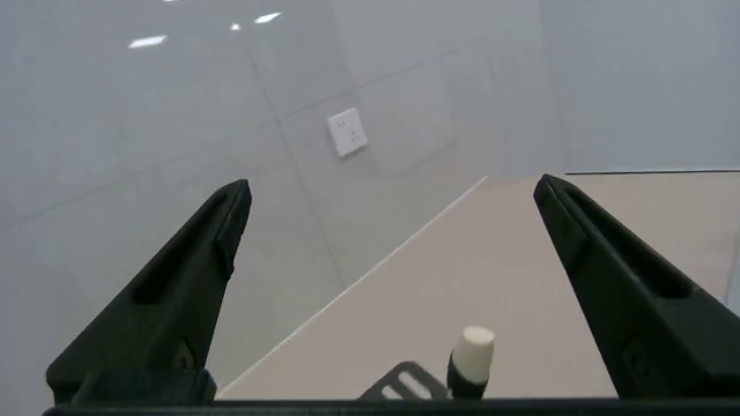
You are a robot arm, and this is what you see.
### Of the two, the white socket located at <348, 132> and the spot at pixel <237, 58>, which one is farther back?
The white socket located at <348, 132>.

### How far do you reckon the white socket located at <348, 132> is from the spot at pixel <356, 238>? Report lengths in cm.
24.3 cm.

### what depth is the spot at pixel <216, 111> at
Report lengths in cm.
65.1 cm.

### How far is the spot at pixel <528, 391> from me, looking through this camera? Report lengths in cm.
48.7 cm.

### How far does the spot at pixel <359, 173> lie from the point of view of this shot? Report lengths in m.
0.882 m.

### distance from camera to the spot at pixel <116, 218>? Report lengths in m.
0.548 m.

